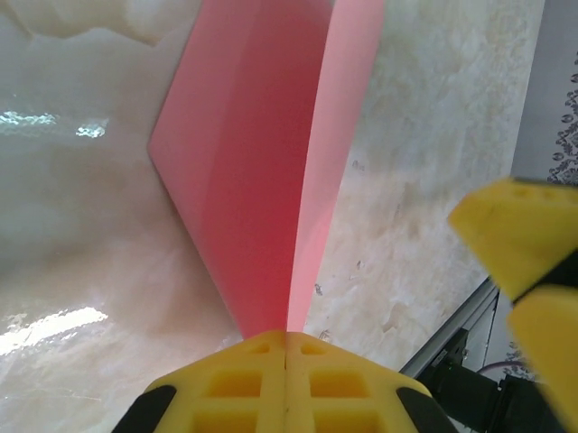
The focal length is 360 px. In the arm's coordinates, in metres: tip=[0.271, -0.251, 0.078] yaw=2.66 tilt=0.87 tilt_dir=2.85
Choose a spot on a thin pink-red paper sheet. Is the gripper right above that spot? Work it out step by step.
Thin pink-red paper sheet: at (251, 140)
Going straight down, the gripper lands at: (156, 274)
Error right in the picture ≈ 0.013 m
Error up in the picture ≈ 0.052 m
Picture right, in the arm's axes = (cos(yaw), sin(yaw)) = (cos(2.66), sin(2.66)) = (-0.886, 0.463)
Picture up, in the arm's axes = (-sin(yaw), cos(yaw)) = (-0.463, -0.886)
Move = error right * picture right + error up * picture up = 0.013 * (-0.886, 0.463) + 0.052 * (-0.463, -0.886) = (-0.036, -0.040) m
Target = tip + move = (0.271, -0.251) + (-0.036, -0.040) = (0.235, -0.291) m
Distance to move = sqrt((-0.036)^2 + (-0.040)^2) = 0.054 m
Lined up (within 0.02 m)? 0.054 >= 0.02, so no
